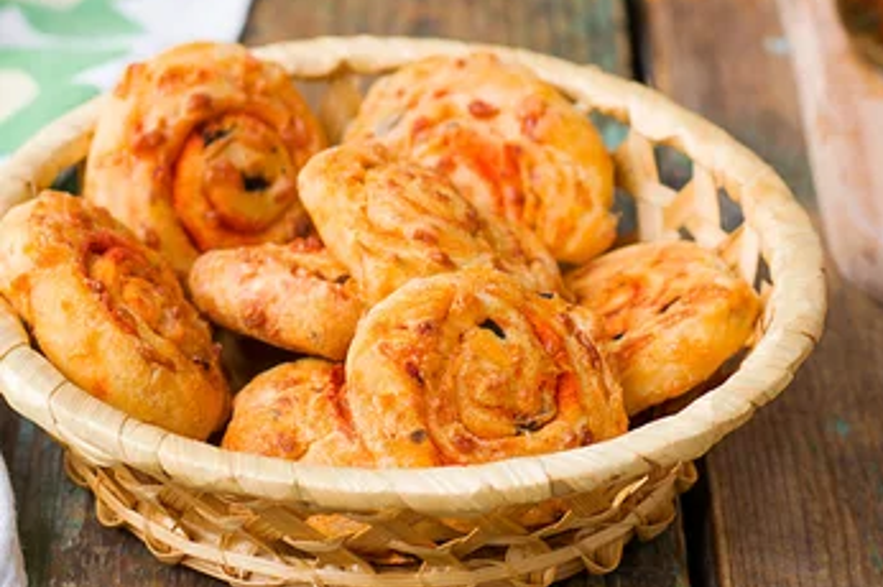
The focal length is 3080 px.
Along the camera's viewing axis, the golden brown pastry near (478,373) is 0.712 m out.
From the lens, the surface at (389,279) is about 0.732 m away.
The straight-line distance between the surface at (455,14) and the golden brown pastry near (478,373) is 0.255 m.
